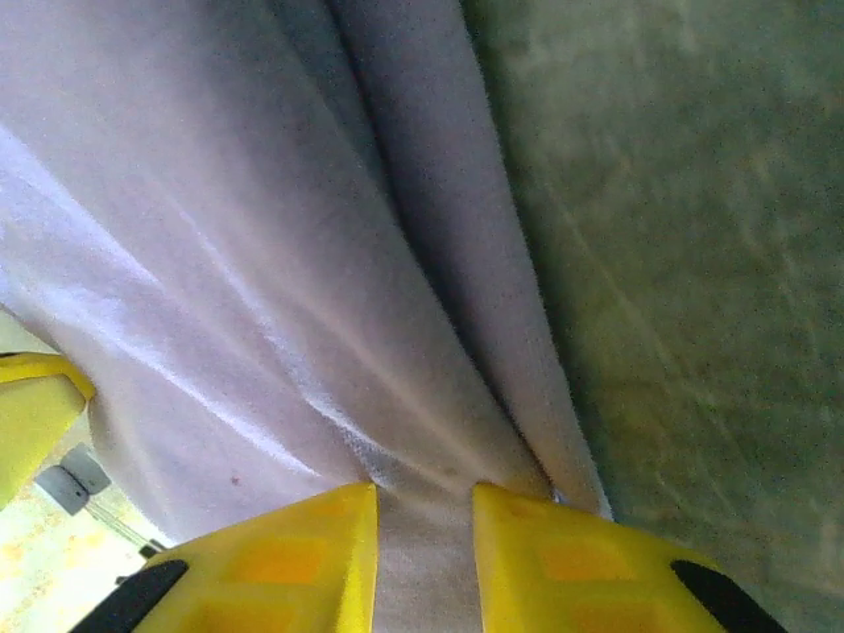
Does reaching the creased cloth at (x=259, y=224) mean moving the hand left or right? Return JSON.
Answer: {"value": "left"}
Depth estimate for the creased cloth, please. Answer in cm. Return JSON.
Answer: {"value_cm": 7.1}
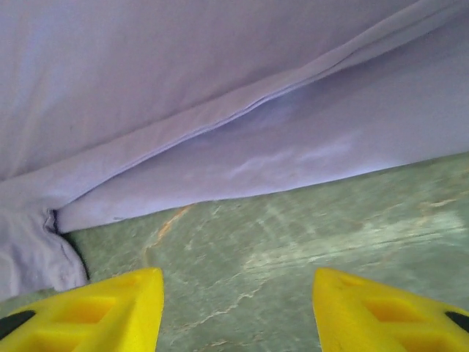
Does reaching the cloth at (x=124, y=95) mean moving the hand left or right? Return JSON.
Answer: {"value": "left"}
Depth estimate for the cloth, please. Answer in cm. Return JSON.
Answer: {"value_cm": 22.3}
